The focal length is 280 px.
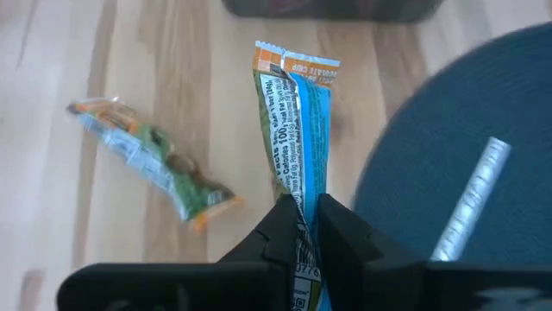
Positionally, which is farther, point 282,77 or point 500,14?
point 500,14

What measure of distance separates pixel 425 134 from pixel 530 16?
128 mm

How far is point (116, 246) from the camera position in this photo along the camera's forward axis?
0.647ft

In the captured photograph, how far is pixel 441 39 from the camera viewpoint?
21.5cm

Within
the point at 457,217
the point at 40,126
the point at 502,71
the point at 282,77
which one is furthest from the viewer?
the point at 40,126

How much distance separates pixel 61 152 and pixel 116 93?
0.063m

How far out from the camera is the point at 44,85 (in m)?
0.242

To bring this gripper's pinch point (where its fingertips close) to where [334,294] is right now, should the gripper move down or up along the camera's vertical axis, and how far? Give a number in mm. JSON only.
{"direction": "down", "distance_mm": 19}

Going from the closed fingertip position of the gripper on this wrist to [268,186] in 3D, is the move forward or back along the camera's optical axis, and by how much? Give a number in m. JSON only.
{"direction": "forward", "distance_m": 0.089}

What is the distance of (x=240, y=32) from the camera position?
0.236 metres

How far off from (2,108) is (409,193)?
336 mm

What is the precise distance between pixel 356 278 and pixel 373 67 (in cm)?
18.9

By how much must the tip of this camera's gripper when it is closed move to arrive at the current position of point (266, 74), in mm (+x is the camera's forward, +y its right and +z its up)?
(10, -15, 54)

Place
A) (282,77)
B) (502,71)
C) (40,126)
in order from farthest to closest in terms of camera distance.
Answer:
(40,126)
(502,71)
(282,77)

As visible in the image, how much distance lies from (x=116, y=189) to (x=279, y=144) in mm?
159

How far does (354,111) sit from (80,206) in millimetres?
215

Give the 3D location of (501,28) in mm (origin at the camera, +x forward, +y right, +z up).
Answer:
(212, 171, 98)

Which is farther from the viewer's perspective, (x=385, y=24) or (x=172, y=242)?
(x=385, y=24)

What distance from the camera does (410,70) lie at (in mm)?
210

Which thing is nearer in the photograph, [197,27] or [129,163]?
[129,163]

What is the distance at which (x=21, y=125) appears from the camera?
0.233 meters

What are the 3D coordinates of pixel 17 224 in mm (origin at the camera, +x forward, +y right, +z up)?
(209, -195, -50)

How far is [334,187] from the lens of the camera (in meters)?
0.193

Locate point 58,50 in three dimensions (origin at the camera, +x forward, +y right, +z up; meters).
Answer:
(0.251, -0.198, 0.096)

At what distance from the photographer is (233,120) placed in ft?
0.703

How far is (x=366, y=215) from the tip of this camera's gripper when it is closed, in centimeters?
9.2

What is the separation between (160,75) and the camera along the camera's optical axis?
0.762ft
